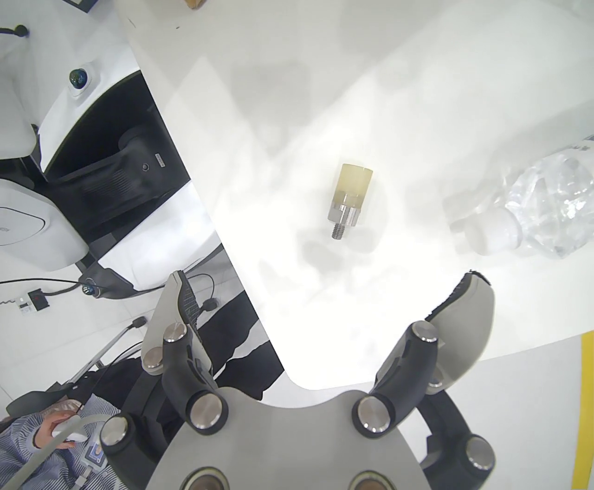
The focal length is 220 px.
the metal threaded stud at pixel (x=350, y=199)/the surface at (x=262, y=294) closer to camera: metal threaded stud at pixel (x=350, y=199)
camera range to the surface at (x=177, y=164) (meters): 0.584
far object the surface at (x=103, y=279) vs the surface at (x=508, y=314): surface at (x=103, y=279)
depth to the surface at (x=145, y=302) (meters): 1.001
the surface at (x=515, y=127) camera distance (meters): 0.161
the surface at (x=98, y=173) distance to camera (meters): 0.577
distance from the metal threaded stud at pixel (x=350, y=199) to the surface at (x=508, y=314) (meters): 0.185
